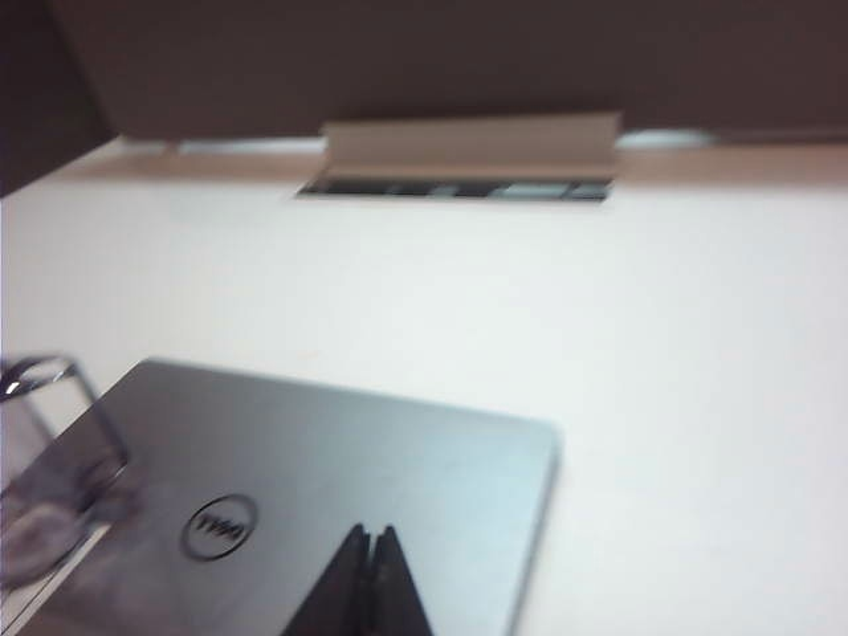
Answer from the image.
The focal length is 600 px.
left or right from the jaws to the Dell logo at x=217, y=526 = left
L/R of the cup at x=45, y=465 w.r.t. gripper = left
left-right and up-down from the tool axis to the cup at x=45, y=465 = left: 0.21m, then down: 0.17m
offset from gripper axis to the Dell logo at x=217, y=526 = left: 0.11m, then down: 0.18m
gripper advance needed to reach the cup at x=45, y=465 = 0.18m
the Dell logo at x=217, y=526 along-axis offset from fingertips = 0.15m
